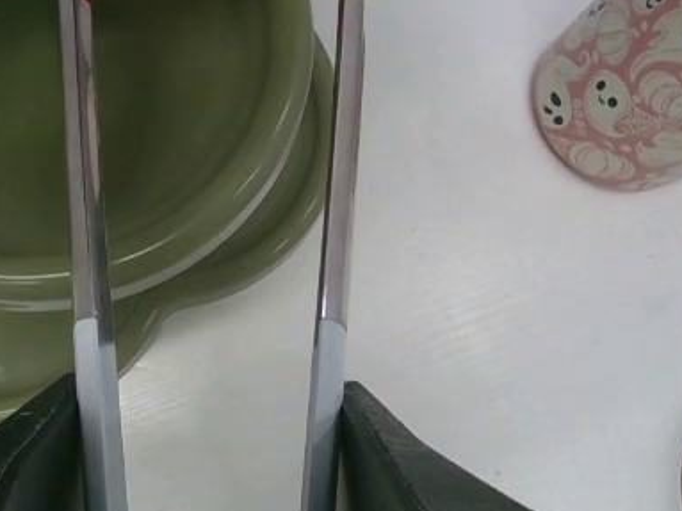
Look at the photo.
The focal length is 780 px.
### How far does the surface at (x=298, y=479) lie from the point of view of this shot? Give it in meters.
0.316 meters

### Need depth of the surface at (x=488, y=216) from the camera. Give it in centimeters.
37.0 centimeters

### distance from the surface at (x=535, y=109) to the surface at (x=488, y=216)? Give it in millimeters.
61 millimeters

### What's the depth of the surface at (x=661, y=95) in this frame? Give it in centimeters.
31.4 centimeters

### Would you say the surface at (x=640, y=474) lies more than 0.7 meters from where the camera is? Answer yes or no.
no

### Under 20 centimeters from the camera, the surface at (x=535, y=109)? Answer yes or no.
no

